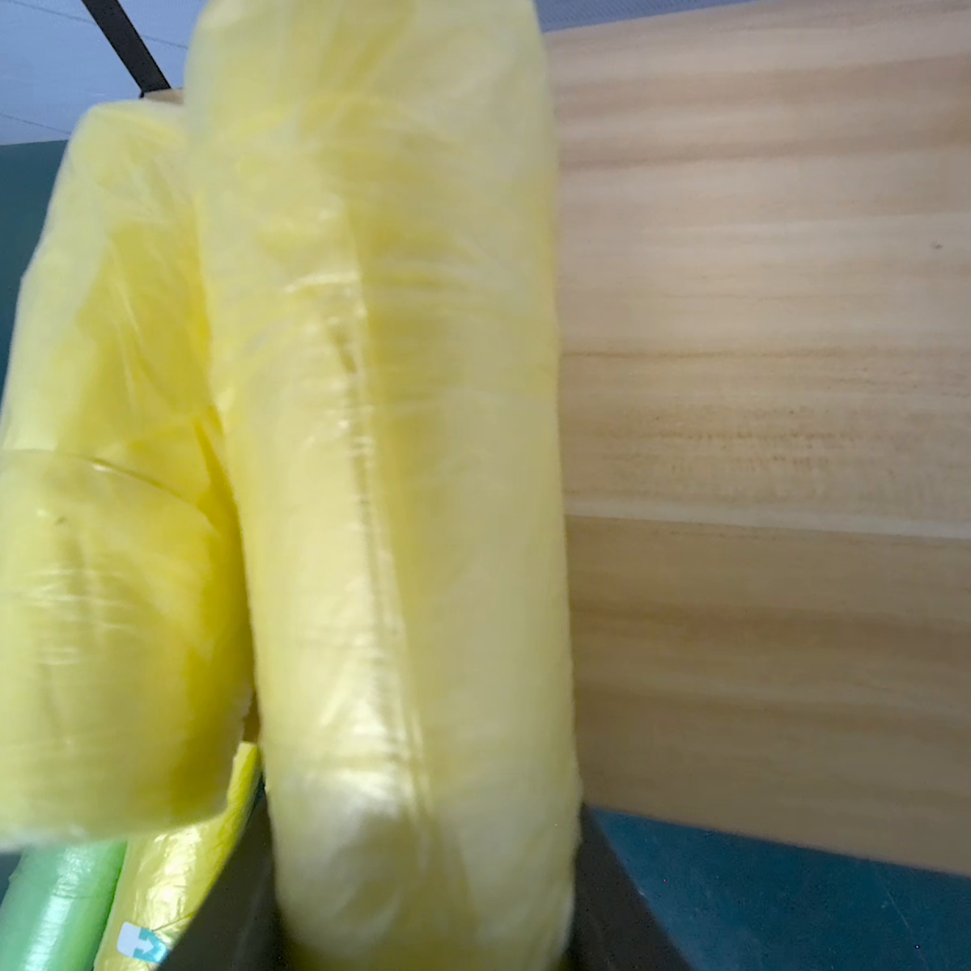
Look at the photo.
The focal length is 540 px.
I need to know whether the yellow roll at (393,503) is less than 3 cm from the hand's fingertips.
no
